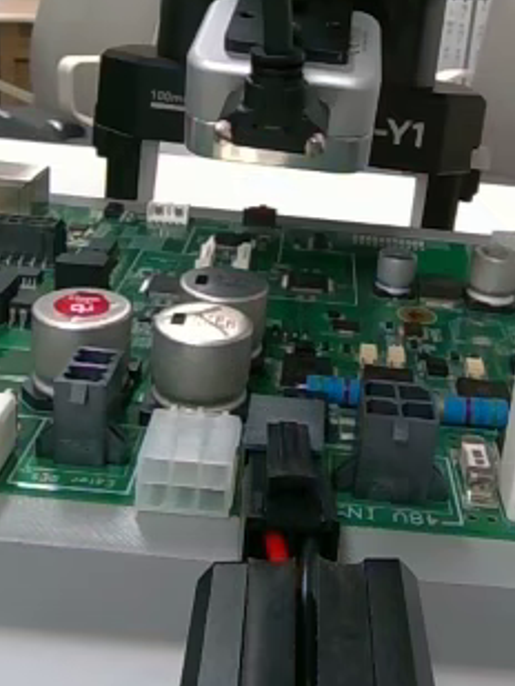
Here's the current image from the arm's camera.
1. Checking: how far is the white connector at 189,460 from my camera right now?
About 13.8 centimeters
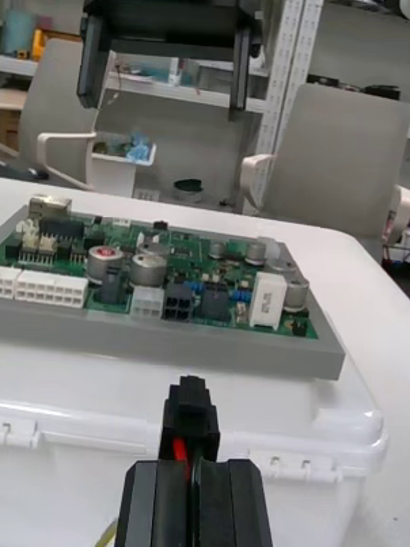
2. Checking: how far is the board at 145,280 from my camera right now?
About 27.5 centimeters
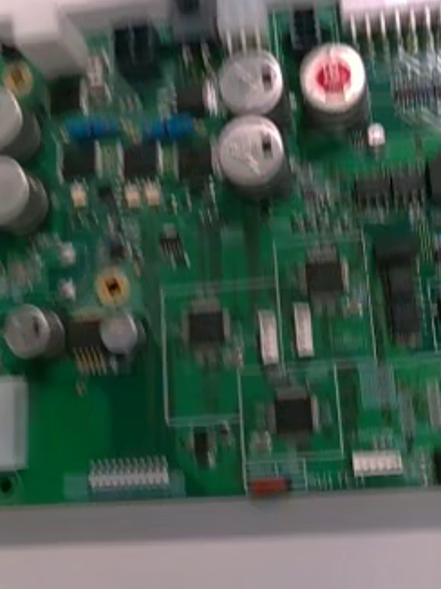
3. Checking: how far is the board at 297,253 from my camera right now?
About 20.0 centimeters
